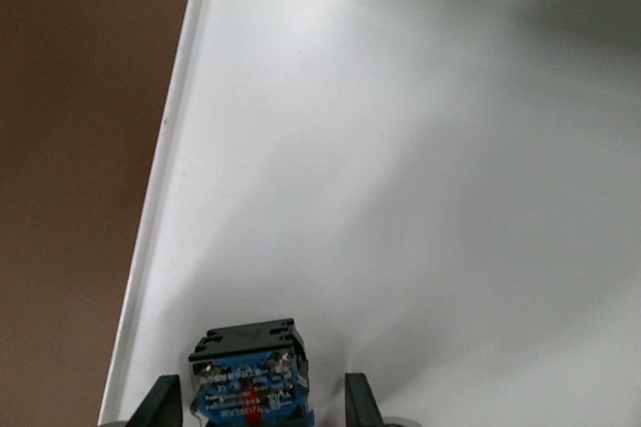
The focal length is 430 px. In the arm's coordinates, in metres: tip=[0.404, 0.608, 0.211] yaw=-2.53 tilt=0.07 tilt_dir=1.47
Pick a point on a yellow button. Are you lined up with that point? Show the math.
Yellow button: at (248, 382)
Spot straight below the gripper: (262, 392)
Gap right in the picture ≈ -0.002 m
Gap up in the picture ≈ 0.018 m
Picture right, in the arm's axes = (cos(yaw), sin(yaw)) = (cos(-2.53), sin(-2.53)) = (-0.819, -0.574)
Picture up, in the arm's axes = (-sin(yaw), cos(yaw)) = (0.574, -0.819)
Move = gap right * picture right + gap up * picture up = -0.002 * (-0.819, -0.574) + 0.018 * (0.574, -0.819) = (0.012, -0.014) m
Goal = tip + move = (0.404, 0.608) + (0.012, -0.014) = (0.416, 0.594) m
Length of the move = sqrt(0.012^2 + (-0.014)^2) = 0.018 m
Lined up (within 0.02 m)? 0.018 < 0.02, so yes
